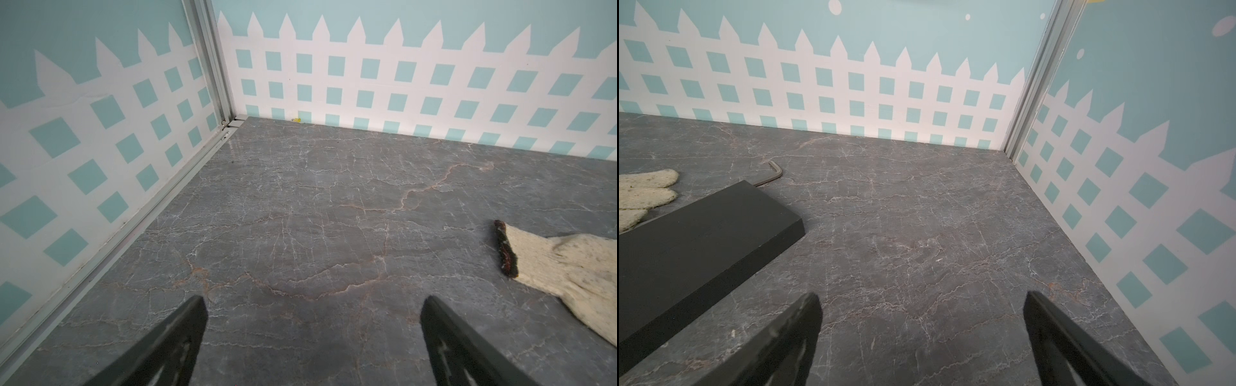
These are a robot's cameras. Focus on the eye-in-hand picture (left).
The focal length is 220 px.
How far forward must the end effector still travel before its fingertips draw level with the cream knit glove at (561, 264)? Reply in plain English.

In the gripper's forward direction, the gap from the tips to the cream knit glove at (561, 264) measures 90 mm.

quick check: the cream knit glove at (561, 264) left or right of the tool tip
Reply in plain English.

The side of the gripper that the cream knit glove at (561, 264) is on is the right.

